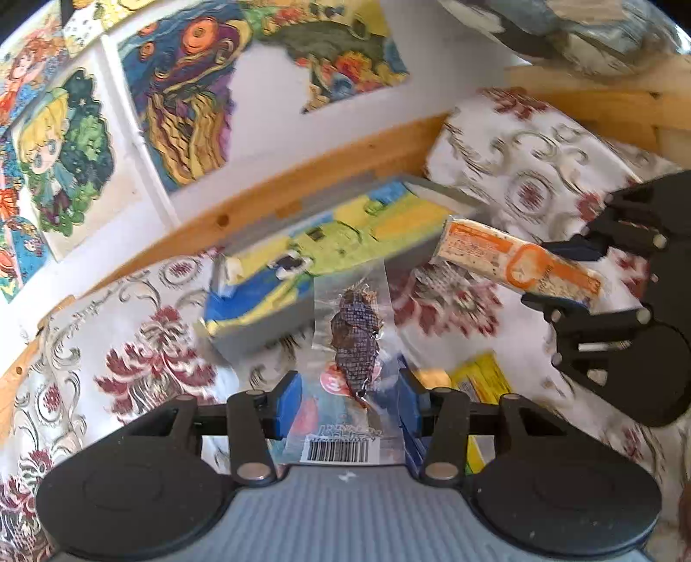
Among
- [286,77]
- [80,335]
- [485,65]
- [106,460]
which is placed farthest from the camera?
[485,65]

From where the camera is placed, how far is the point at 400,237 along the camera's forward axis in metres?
0.416

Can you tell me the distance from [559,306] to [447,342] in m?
0.140

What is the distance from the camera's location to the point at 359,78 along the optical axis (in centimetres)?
51.2

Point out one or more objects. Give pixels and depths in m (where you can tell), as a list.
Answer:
- bar [518, 261]: 0.194 m
- floral cloth [143, 346]: 0.330 m
- clear snack packet [355, 337]
- grey box [333, 242]: 0.469 m
- wooden rail [302, 190]: 0.512 m

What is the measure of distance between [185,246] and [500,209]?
0.485 meters

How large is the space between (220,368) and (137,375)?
0.105m

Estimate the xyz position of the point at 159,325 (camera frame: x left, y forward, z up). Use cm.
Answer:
(23.6, 34.9, -3.2)

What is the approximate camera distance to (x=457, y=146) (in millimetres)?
429

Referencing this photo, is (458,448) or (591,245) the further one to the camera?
(591,245)

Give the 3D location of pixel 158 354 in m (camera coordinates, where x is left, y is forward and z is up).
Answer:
(0.224, 0.325, -0.064)

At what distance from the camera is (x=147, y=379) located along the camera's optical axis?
0.308m

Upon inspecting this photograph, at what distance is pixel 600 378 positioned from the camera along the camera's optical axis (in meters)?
0.113

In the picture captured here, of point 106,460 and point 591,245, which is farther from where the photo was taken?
point 591,245

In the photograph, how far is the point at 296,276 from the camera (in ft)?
1.398

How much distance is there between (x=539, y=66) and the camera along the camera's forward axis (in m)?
0.417

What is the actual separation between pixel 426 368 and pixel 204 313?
0.853 ft

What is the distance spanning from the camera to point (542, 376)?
235 millimetres
